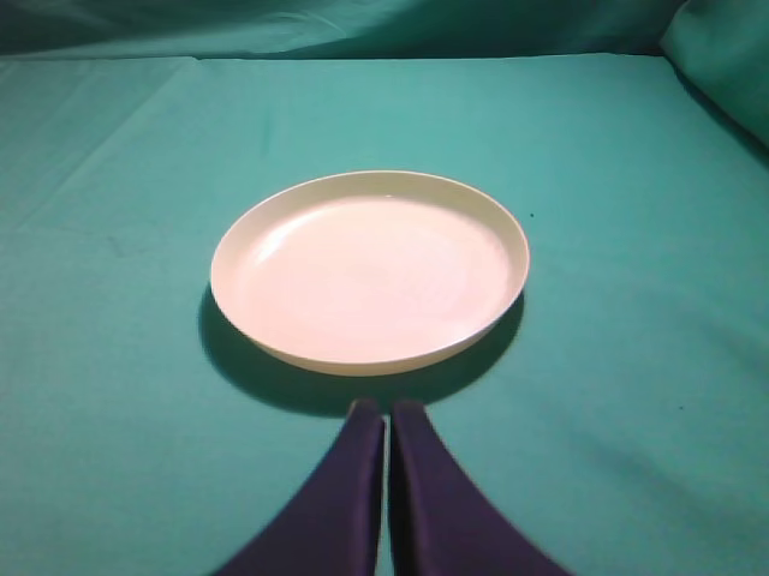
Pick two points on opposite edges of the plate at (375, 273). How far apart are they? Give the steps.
Actual size ≈ 18.0 cm
Opposite edges: (212, 273), (526, 273)
Size in pixels = 526 - 212 = 314 px
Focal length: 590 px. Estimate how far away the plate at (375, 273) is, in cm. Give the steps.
Depth = focal length · actual size / size in pixels = 590 · 18.0 / 314 = 33.8 cm
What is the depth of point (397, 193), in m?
0.420
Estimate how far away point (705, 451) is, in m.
0.257
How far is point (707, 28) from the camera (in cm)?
54.6
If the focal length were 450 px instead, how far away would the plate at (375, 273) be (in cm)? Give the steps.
Depth = focal length · actual size / size in pixels = 450 · 18.0 / 314 = 25.8 cm
